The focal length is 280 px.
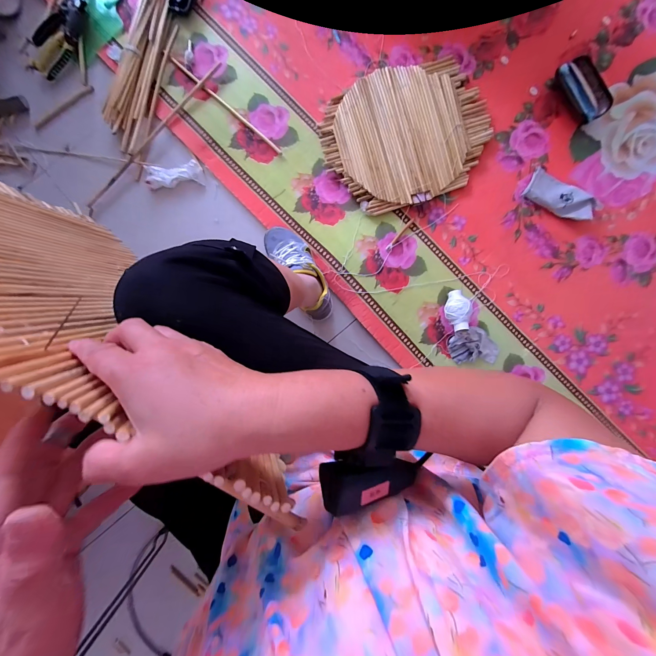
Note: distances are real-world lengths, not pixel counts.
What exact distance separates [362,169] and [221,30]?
0.52 meters

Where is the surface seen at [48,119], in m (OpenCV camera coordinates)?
(-0.722, -0.538, 0.722)

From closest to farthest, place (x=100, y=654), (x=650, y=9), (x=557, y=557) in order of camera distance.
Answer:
(x=557, y=557)
(x=100, y=654)
(x=650, y=9)

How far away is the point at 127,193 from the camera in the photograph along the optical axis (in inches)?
28.18

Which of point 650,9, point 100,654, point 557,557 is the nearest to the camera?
point 557,557

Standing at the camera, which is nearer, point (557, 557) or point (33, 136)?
point (557, 557)

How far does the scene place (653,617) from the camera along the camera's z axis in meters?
0.10

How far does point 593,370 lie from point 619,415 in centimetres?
13.3

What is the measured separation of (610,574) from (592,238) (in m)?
0.89

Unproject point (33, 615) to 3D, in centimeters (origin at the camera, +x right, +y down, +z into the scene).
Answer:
(-13.2, 12.9, 12.5)

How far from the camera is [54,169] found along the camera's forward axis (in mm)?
732

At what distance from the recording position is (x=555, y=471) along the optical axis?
144mm

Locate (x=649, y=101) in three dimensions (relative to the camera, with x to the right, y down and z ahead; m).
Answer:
(0.837, -0.590, 0.728)

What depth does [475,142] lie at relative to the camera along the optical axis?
702 millimetres

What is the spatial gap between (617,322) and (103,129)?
55.25 inches

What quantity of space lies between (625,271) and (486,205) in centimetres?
40.0

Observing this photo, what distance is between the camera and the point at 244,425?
155mm

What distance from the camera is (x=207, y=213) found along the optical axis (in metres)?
0.71

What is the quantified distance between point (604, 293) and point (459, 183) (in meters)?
0.47

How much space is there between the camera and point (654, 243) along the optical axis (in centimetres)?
71.4

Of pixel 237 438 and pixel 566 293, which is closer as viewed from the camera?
pixel 237 438

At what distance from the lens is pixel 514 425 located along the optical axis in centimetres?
19.4

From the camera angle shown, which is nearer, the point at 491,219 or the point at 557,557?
the point at 557,557
